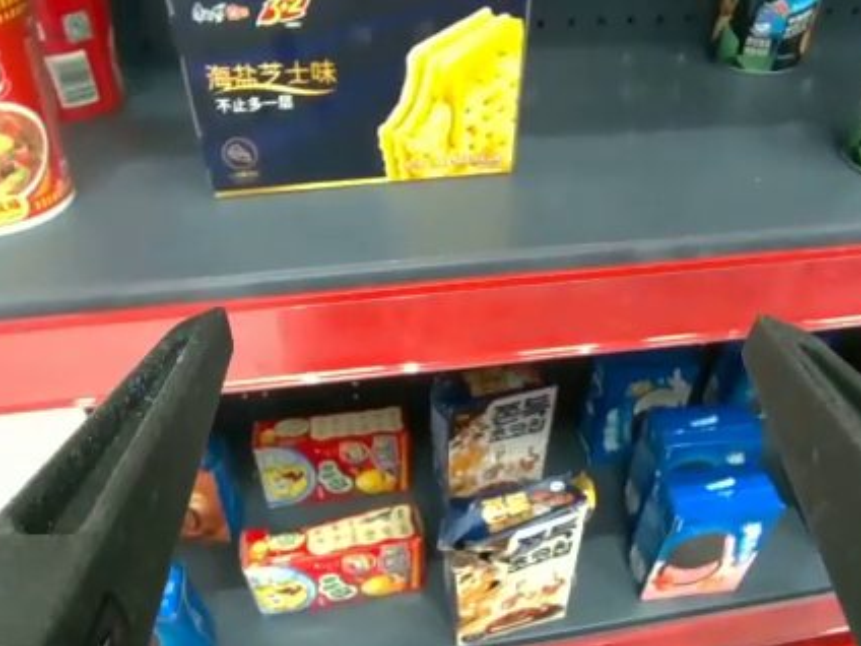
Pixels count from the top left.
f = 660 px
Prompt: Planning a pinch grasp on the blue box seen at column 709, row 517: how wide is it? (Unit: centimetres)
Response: 11.7 cm

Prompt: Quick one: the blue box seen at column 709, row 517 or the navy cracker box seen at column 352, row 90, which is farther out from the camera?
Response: the blue box

